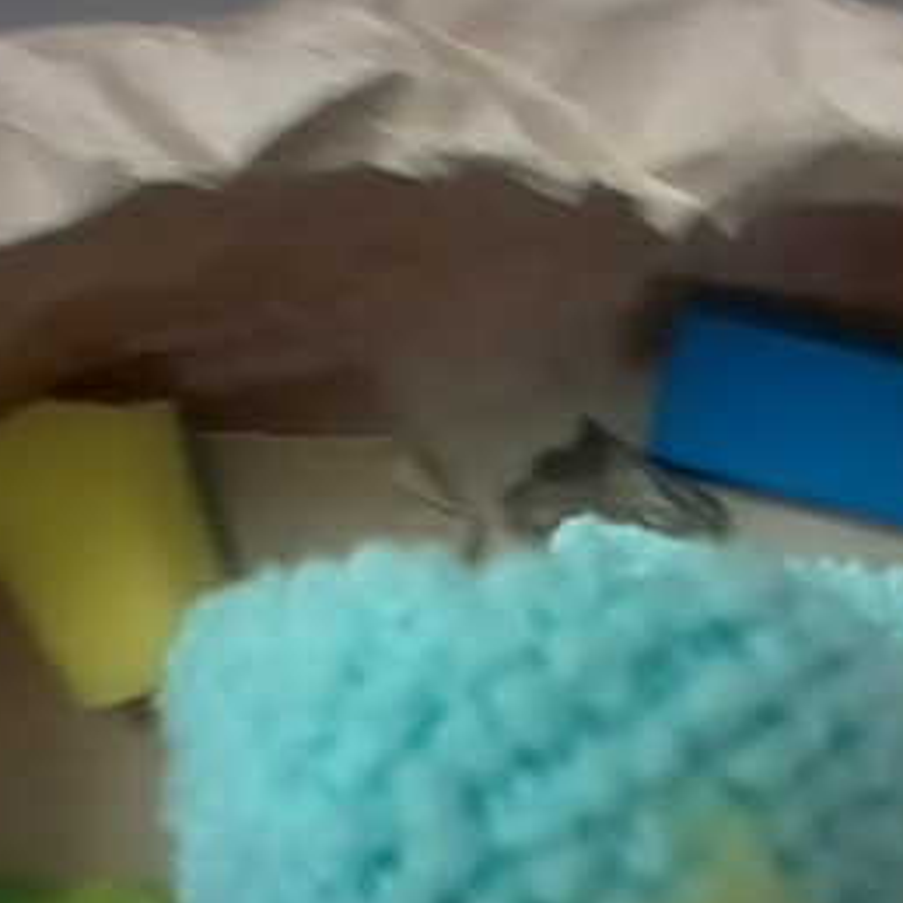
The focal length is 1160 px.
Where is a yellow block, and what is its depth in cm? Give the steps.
Position in the image: (75, 502)
Opposite edges: (12, 601), (186, 472)
Size in the image = sqrt((186 - 12)^2 + (601 - 472)^2) = 217 px
Actual size: about 3.8 cm
Distance = focal length * actual size / size in the image = 1160 * 3.8 / 217 = 20.3 cm
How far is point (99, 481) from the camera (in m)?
0.199
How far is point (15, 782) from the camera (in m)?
0.225
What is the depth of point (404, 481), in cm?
22.4
